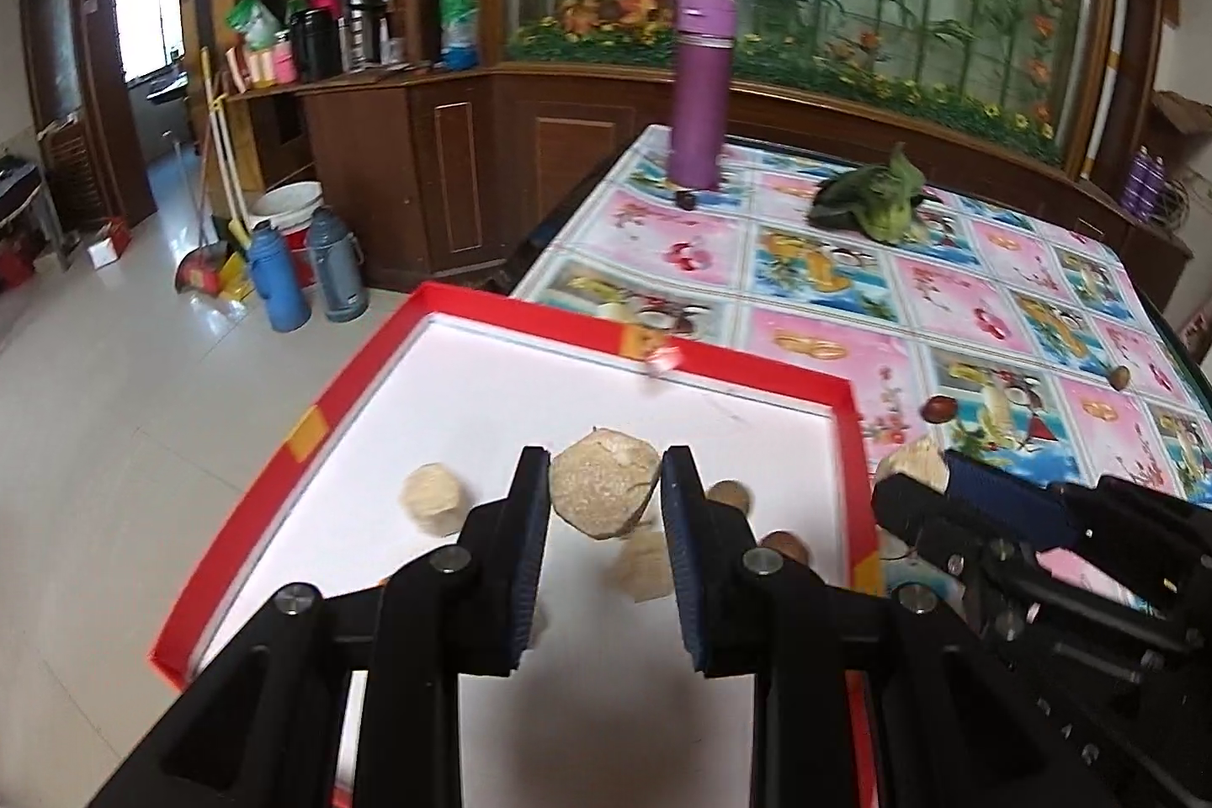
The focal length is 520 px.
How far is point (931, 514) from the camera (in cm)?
11.0
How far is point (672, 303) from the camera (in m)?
0.372
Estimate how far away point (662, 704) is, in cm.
15.4
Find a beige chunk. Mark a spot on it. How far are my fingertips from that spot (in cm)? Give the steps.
Where the fingertips would meet: at (601, 469), depth ≈ 13.1 cm
Beige chunk: at (600, 475), depth ≈ 11.4 cm
Forward = object depth - fingertip depth = 11.4 - 13.1 = -1.7 cm
Right of the fingertips ≈ 0.0 cm
Down from the fingertips ≈ -0.3 cm
Straight-line distance = √(forward² + right² + down²) = √((-1.7)² + 0.0² + (-0.3)²) = 1.7 cm
